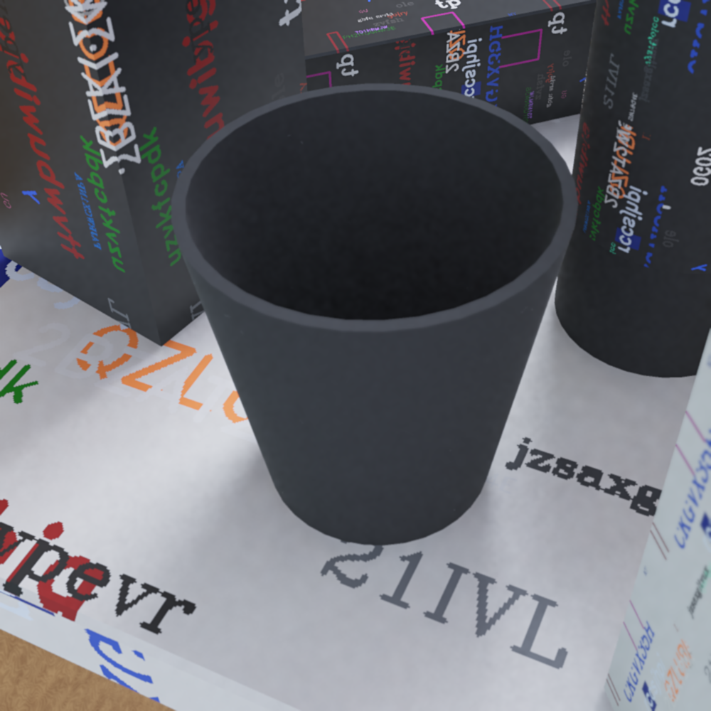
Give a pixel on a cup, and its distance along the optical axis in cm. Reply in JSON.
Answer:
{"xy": [376, 249], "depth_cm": 27.6}

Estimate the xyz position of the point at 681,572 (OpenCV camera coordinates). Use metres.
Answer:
(0.057, 0.038, 0.181)

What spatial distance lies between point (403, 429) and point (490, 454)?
1.74 inches

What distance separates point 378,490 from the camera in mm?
240

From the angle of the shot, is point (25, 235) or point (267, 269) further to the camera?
point (25, 235)

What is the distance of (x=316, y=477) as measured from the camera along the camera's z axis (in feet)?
0.794

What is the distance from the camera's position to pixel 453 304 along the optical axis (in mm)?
277

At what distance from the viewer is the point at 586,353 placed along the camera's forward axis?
30.9 centimetres

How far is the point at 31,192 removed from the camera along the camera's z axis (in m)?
0.307

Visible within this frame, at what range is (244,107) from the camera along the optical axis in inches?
11.76

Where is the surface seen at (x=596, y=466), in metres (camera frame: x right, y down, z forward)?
(0.065, 0.030, 0.279)

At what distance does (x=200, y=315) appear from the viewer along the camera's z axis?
32.6 centimetres

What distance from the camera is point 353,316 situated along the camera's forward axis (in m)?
0.288

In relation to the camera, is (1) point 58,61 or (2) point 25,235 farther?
(2) point 25,235

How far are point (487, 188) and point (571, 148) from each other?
143 mm

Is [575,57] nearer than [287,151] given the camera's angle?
No

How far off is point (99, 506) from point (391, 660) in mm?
89

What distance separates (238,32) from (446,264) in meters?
0.086
